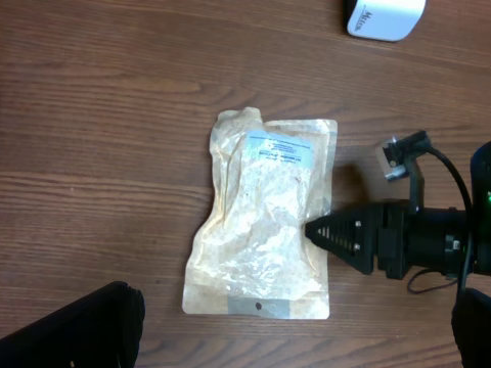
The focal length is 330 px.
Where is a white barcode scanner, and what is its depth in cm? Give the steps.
Pixel: (381, 19)
Edges: (347, 20), (417, 20)
Apparent span = 417 - 347 = 70 px
Actual span: about 9.0 cm
Distance = focal length * actual span / apparent span = 330 * 9.0 / 70 = 42.4 cm
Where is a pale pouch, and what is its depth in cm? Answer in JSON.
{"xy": [256, 274], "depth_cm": 34.6}
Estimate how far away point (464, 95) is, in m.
0.477
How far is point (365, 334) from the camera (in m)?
0.387
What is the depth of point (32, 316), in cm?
31.5
